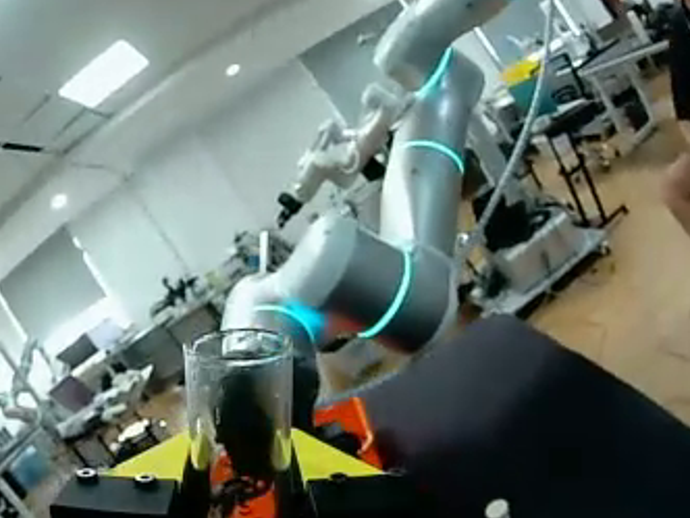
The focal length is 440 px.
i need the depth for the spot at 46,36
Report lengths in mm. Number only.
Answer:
1772
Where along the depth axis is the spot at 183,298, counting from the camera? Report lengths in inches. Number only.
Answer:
172
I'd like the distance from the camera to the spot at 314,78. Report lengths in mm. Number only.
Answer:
5095
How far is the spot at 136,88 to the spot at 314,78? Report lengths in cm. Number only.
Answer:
247
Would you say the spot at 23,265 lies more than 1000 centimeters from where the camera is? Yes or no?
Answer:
no
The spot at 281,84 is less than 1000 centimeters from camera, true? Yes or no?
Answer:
yes
